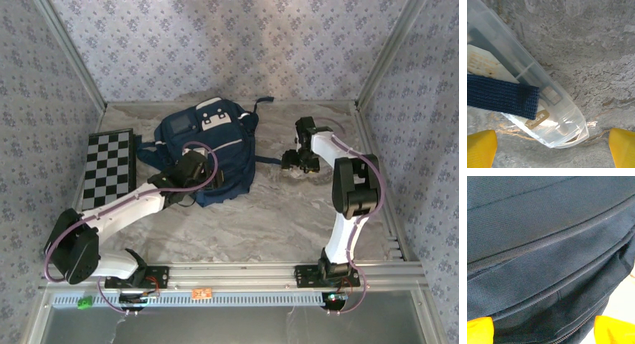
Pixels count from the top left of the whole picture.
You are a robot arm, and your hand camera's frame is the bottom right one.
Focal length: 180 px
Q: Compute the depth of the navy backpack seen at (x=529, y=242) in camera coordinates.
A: I'd say 0.106 meters.
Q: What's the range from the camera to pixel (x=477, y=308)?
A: The depth is 0.110 meters.
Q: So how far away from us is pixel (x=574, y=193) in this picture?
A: Maybe 0.122 meters.
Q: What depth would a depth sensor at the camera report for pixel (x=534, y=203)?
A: It's 0.110 meters away.
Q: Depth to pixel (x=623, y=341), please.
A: Roughly 0.066 meters.
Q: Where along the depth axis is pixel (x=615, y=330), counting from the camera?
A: Around 0.074 meters.
